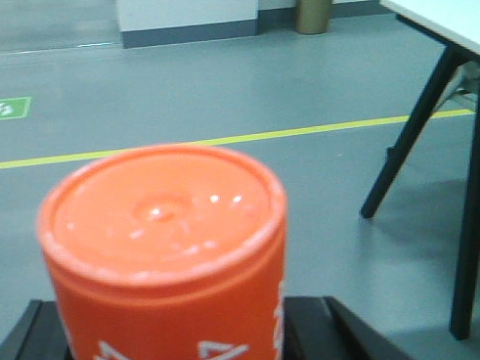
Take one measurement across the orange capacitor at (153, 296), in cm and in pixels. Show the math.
Physical span ≈ 3.9 cm
Edge pixels: (56, 296), (283, 296)
Span in pixels = 283 − 56 = 227 px
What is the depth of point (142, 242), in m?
0.079
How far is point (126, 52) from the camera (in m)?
3.301
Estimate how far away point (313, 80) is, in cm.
274.6
